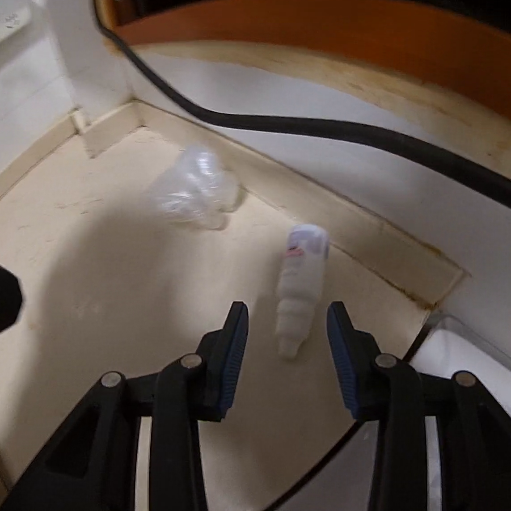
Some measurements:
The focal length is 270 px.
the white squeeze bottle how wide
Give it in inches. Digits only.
0.9
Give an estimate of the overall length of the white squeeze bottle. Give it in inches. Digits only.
2.8
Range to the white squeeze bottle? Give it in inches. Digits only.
5.4
